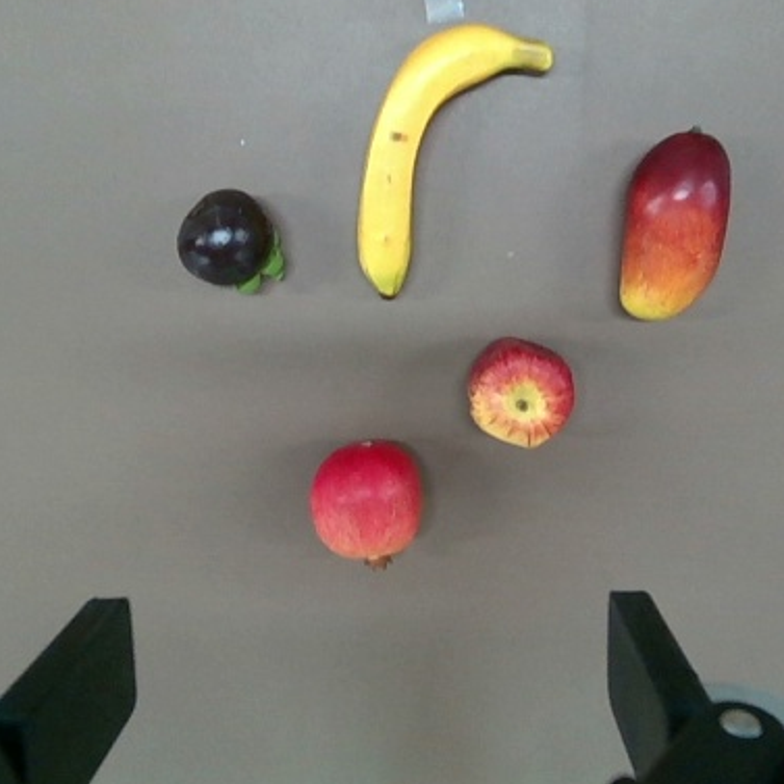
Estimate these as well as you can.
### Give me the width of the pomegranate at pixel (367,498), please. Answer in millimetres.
It's about 73 mm across.

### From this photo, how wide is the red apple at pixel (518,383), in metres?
Somewhere near 0.066 m.

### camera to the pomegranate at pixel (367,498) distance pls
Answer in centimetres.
Its depth is about 52.0 cm.

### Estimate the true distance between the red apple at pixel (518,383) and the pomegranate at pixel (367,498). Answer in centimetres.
Best guess: 12.3 cm.

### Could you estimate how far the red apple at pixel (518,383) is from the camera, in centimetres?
Looks like 50.3 cm.

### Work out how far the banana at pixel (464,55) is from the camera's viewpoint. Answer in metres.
I'd say 0.495 m.

